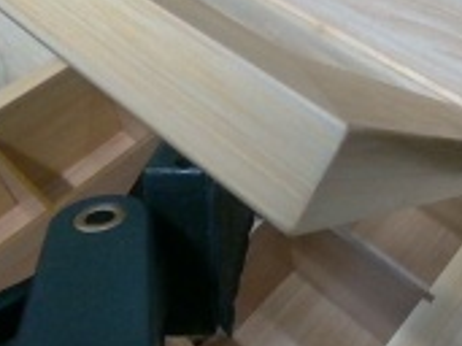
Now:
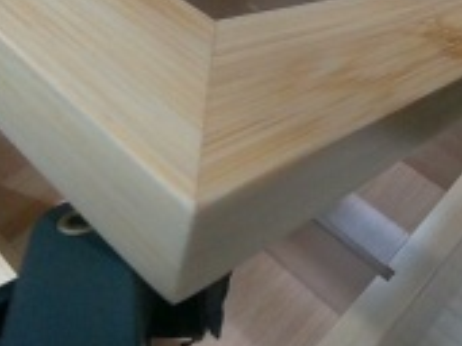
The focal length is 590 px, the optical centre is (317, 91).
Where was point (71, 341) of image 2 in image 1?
on the gripper
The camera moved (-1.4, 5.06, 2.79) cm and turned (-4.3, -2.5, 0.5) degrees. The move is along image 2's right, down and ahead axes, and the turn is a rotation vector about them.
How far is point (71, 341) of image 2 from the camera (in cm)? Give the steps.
Match in image 1: it moves with the camera, so can't triangulate
Depth by eye ≈ 5.3 cm
